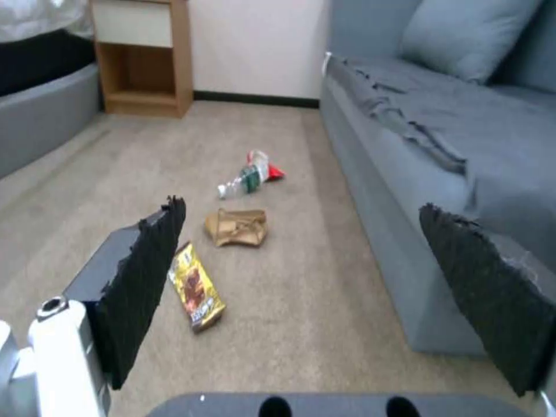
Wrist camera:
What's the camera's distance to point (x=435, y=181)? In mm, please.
Approx. 487 mm

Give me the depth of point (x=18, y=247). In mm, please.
Approx. 728 mm

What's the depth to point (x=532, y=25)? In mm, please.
Approx. 1039 mm

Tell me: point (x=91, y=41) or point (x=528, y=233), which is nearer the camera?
Point (x=528, y=233)

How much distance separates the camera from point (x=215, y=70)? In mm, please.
Approx. 1774 mm

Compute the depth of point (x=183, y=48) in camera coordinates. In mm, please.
Approx. 1573 mm

